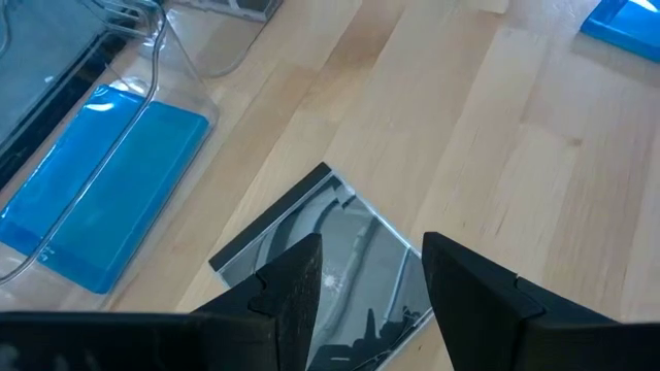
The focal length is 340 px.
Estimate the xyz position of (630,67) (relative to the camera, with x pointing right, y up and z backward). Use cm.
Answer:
(25.6, 10.5, -28.5)

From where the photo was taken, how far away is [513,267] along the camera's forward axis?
0.777ft

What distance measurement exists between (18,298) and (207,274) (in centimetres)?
17.1

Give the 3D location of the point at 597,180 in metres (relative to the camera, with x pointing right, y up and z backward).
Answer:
(0.202, 0.006, -0.252)

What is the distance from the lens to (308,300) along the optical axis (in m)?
0.084

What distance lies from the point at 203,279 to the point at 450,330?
0.751 ft

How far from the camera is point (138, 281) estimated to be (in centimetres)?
27.4

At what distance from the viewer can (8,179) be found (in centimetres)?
33.8

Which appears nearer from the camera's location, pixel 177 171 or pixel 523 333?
pixel 523 333

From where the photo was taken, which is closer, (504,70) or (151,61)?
(504,70)

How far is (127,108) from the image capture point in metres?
0.336

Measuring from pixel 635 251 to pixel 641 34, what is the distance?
0.191 meters

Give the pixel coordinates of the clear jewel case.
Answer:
(325,247)

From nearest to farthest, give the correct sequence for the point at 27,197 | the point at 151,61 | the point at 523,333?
the point at 523,333, the point at 27,197, the point at 151,61

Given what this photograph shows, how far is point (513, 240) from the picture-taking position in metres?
0.244

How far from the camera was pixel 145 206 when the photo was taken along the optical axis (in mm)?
288

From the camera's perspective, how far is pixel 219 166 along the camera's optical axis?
0.307 metres
